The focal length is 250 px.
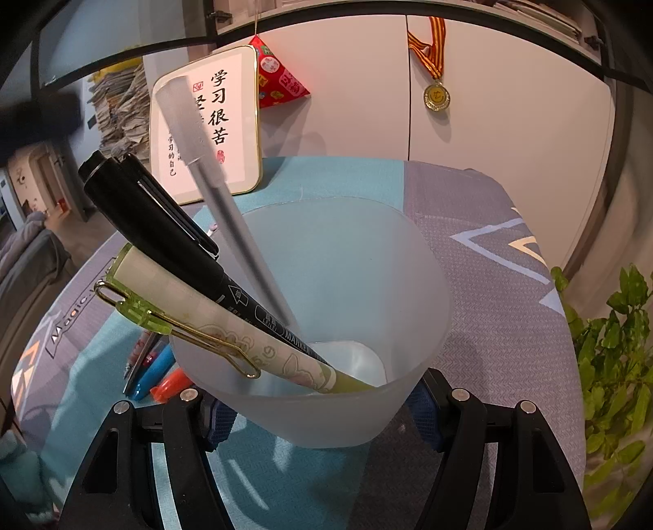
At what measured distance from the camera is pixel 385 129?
0.486m

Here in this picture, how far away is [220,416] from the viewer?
72mm

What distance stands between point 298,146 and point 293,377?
63.9 cm

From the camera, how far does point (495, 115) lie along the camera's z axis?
1.165 feet

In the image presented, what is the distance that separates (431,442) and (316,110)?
63.3 cm

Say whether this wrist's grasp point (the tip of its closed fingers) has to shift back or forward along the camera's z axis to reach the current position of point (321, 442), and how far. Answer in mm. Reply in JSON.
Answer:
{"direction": "back", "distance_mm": 39}

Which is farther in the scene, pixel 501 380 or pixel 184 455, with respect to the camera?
pixel 501 380

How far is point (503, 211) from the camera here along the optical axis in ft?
0.802

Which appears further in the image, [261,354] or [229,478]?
[229,478]

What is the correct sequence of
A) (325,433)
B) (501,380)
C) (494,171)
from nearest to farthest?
(325,433)
(501,380)
(494,171)

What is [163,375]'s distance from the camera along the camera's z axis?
13.7cm

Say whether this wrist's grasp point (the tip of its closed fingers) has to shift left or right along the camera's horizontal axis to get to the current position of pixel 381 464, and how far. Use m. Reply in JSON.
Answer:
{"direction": "right", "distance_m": 0.027}

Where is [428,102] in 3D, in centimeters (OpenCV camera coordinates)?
(21.7, -36.7, 39.7)

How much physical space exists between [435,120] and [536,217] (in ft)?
1.170

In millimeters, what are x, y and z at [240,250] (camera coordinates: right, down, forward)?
(-25, -9, 73)

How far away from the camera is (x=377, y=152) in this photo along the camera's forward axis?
1.752 feet

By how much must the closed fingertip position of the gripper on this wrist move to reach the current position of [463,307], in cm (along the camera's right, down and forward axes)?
(9.8, -1.6, 3.0)

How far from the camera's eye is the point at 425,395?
0.080 m

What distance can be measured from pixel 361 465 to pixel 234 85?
0.424 m

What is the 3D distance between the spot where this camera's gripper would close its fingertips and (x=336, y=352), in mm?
19

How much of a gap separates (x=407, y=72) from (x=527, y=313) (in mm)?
509

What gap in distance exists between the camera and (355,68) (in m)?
0.400

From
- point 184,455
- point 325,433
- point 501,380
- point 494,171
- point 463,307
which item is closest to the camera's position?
point 184,455

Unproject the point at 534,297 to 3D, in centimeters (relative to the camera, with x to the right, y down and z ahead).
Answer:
(17.4, 1.6, 15.4)

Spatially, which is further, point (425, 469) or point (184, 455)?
point (425, 469)

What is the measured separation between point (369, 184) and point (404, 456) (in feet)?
0.964

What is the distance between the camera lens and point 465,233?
0.713 feet
